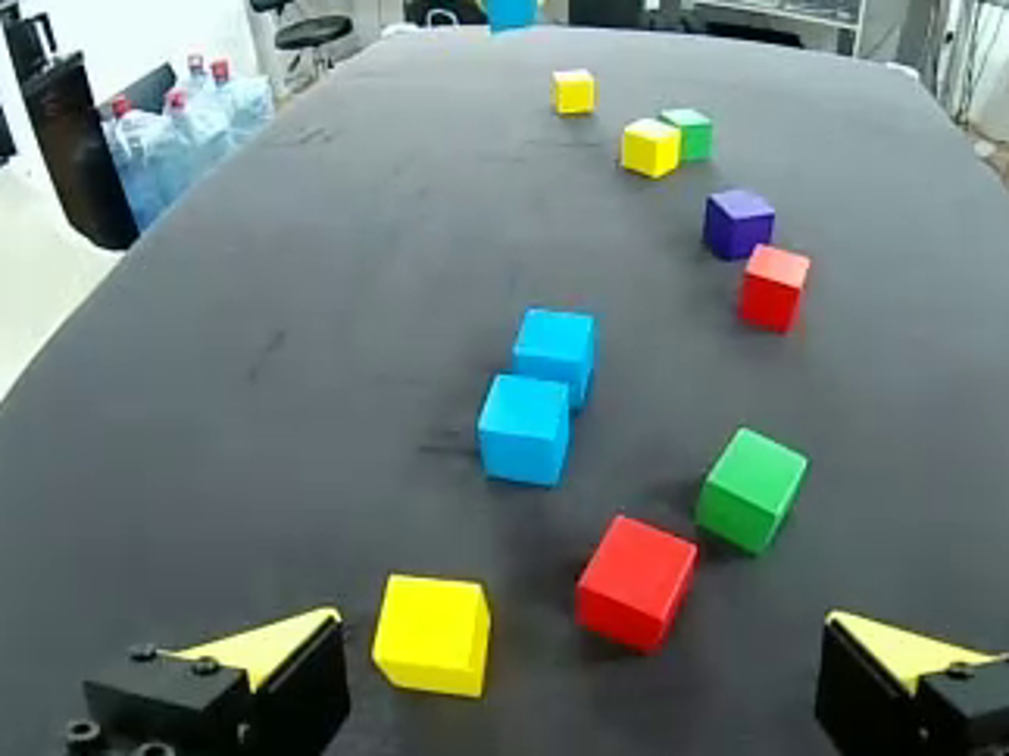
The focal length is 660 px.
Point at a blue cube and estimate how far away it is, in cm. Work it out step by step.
Position in the image: (526, 417)
Opposite edges: (523, 379), (523, 482)
Apparent size = 482 - 379 = 103 px
Actual size ≈ 4.1 cm
Distance from the camera = focal length × actual size / apparent size = 660 × 4.1 / 103 = 26.3 cm
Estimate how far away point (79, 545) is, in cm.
22.9
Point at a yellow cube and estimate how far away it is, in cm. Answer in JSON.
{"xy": [435, 620], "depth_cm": 19.2}
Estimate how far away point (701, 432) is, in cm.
28.6
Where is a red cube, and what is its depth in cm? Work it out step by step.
Position in the image: (635, 579)
Opposite edges: (589, 564), (678, 601)
Apparent size = √((678 - 589)² + (601 - 564)²) = 96 px
Actual size ≈ 3.1 cm
Distance from the camera = focal length × actual size / apparent size = 660 × 3.1 / 96 = 21.3 cm
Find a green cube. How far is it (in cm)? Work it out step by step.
Position in the image: (754, 479)
Opposite edges: (724, 539), (773, 441)
Apparent size = √((773 - 724)² + (539 - 441)²) = 110 px
Actual size ≈ 4.1 cm
Distance from the camera = focal length × actual size / apparent size = 660 × 4.1 / 110 = 24.6 cm
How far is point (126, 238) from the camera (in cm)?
163.7
